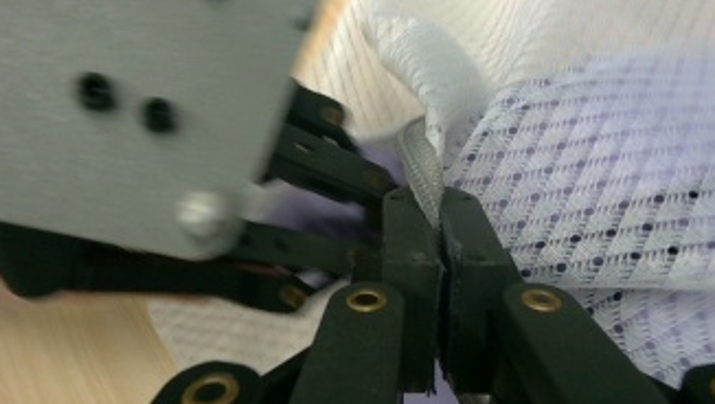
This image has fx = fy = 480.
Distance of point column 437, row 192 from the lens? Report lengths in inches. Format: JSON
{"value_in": 5}
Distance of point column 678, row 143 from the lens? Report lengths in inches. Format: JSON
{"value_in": 6}
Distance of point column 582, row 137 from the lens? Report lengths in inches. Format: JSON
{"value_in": 6}
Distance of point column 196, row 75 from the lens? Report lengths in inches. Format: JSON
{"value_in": 2}
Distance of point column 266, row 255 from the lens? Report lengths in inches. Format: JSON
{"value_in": 4}
